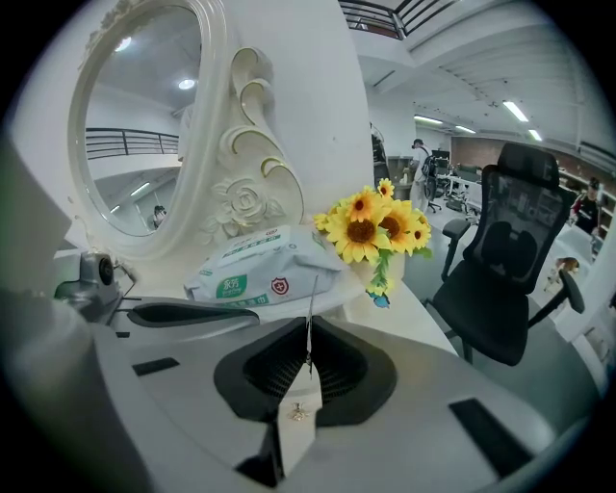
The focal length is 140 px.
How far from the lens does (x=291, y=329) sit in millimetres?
88

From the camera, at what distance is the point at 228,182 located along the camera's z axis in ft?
0.622

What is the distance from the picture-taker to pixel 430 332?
16.1 centimetres

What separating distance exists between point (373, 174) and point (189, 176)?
0.322 m

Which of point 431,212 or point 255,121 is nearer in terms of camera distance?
point 255,121

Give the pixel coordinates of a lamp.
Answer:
(188, 85)

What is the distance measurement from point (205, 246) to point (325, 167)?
10.30 inches

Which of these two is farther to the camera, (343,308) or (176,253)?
(176,253)

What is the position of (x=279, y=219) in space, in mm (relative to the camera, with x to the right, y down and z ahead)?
(-49, -44, 230)

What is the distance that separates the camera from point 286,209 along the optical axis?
22.4 cm

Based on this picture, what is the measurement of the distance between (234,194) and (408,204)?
249 millimetres

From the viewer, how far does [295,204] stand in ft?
0.721

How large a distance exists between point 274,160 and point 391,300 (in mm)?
294

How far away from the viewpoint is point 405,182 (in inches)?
110.26

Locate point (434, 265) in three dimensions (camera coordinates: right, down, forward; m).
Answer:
(1.448, 0.220, 1.381)

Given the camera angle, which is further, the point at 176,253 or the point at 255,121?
the point at 176,253

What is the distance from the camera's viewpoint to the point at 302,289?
14.8cm

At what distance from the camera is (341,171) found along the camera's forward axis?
9.64 inches

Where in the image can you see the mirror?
(144,134)
